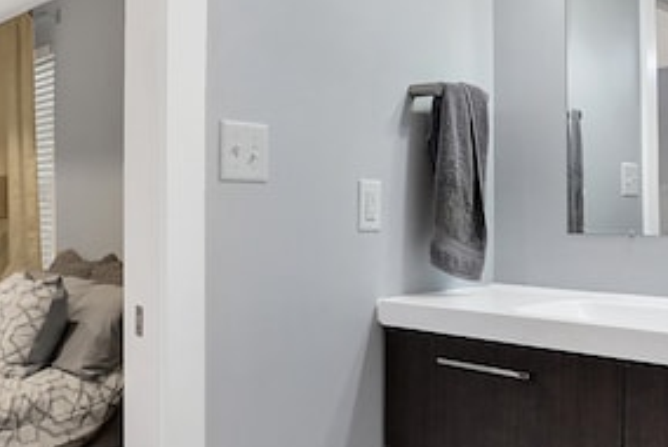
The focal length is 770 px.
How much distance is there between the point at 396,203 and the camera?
6.29 ft

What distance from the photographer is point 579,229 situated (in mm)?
2084

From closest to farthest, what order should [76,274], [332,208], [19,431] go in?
[332,208], [19,431], [76,274]

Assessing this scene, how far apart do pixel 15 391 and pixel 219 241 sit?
1.54 metres

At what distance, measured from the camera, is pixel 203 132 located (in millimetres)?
1484

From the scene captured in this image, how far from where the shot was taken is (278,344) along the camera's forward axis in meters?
1.65

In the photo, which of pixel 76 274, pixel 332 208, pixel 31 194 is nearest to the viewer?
pixel 332 208

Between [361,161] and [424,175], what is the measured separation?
0.24 m

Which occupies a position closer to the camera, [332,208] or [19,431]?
[332,208]

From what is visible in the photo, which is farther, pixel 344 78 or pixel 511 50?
pixel 511 50

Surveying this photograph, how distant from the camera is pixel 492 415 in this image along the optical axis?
166 centimetres

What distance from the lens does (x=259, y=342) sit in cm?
161

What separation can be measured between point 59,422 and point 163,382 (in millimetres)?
1454

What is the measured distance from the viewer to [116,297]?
293cm

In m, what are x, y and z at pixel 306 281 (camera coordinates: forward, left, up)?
(1.70, 0.06, -0.13)

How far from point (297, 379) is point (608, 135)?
1.06 meters

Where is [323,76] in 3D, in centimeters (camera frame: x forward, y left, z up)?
(173, 2, 33)

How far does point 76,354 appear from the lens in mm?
2882

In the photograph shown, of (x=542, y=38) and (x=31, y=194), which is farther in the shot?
(x=31, y=194)

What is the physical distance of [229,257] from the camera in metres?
1.55

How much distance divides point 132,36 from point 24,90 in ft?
11.2

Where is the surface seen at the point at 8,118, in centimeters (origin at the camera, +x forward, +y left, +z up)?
(471, 200, 64)

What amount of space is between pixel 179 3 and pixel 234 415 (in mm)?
819
